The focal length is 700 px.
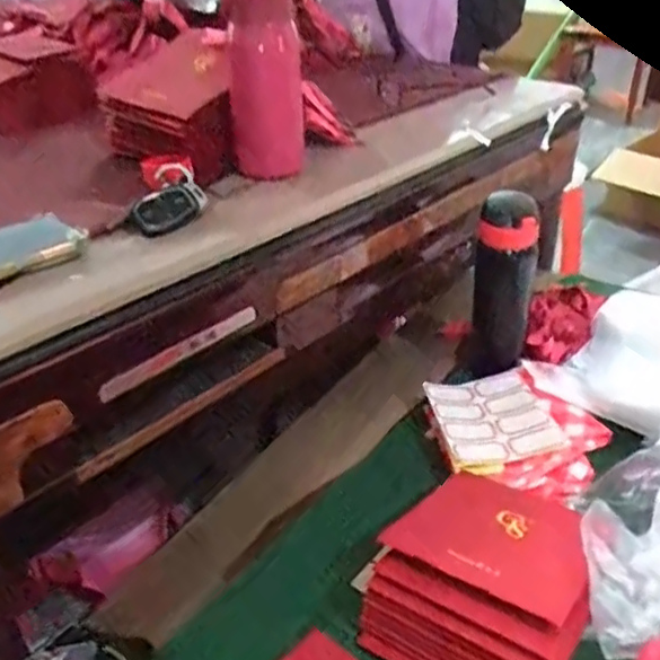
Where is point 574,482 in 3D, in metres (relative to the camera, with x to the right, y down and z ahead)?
(0.224, 0.139, 0.636)

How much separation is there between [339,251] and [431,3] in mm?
610

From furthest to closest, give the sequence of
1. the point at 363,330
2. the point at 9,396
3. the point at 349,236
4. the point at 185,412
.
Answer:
the point at 363,330, the point at 349,236, the point at 185,412, the point at 9,396

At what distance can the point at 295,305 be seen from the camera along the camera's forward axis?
604 millimetres

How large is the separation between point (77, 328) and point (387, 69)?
0.693m

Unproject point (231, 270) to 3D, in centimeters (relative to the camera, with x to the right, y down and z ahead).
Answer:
(-7.7, -4.7, 54.8)

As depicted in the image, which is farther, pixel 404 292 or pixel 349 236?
pixel 404 292

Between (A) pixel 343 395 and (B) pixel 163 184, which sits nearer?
(B) pixel 163 184

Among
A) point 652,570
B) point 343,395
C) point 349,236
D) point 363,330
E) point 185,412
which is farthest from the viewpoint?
point 343,395

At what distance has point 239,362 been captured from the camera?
0.586m

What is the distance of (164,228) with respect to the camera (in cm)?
55.3

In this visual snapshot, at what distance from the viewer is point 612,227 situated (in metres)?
2.093

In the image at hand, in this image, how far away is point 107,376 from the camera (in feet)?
1.608

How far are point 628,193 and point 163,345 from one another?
1880mm

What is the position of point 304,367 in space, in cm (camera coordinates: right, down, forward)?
(-2.4, 3.5, 66.1)

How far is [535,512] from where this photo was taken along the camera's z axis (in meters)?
0.563

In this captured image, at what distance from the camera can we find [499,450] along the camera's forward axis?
2.144 ft

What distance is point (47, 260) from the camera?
0.498 metres

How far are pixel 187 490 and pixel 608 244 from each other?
6.004 ft

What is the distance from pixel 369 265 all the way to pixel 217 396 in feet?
0.643

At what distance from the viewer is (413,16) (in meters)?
1.055

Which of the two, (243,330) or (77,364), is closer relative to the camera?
(77,364)

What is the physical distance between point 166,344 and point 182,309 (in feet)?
0.093
